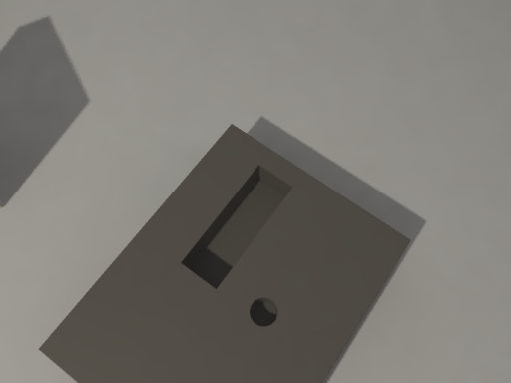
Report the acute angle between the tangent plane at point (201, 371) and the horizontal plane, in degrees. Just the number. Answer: 0
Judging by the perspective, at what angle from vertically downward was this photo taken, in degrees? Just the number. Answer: 22
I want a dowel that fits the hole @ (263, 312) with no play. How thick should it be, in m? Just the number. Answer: 0.014
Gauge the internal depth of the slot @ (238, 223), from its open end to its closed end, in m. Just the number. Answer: 0.021
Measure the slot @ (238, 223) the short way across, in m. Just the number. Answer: 0.023
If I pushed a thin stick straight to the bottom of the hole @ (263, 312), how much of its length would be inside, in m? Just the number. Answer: 0.013
